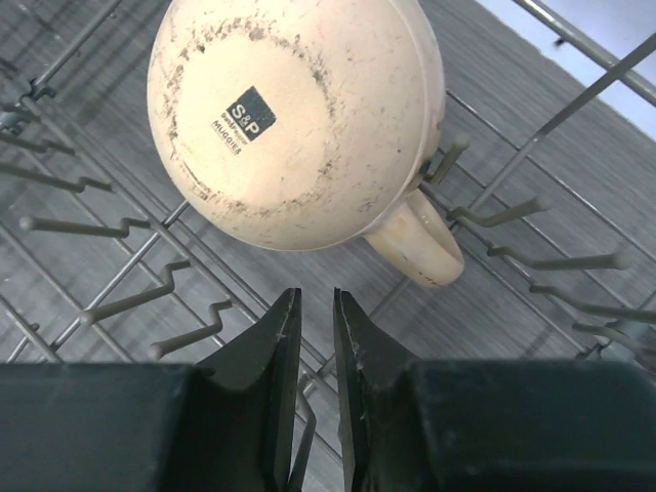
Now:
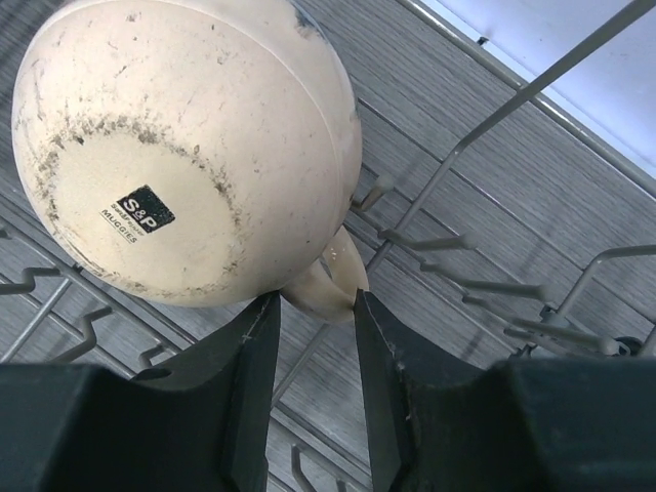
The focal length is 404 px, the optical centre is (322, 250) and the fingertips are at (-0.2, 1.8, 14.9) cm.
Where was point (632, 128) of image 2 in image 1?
out of view
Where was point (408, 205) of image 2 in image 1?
[480, 190]
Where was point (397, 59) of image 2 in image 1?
[467, 57]
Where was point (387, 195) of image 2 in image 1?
[459, 179]
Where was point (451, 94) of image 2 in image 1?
[522, 93]
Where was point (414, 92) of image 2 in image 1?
[482, 89]
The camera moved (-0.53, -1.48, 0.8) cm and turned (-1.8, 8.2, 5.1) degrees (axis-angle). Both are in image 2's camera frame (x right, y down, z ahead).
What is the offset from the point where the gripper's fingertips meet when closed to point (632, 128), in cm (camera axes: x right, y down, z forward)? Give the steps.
Match in image 1: out of view, so can't triangulate
Depth ≈ 23.8 cm
Right of the camera ≈ 18.6 cm
Down from the camera ≈ -7.3 cm
From the fingertips = (right, down, depth) - fingertips = (18.6, -7.3, 23.8) - (-0.2, 1.8, 14.9) = (18.8, -9.1, 8.9) cm
Is that point where the fingertips would close? no
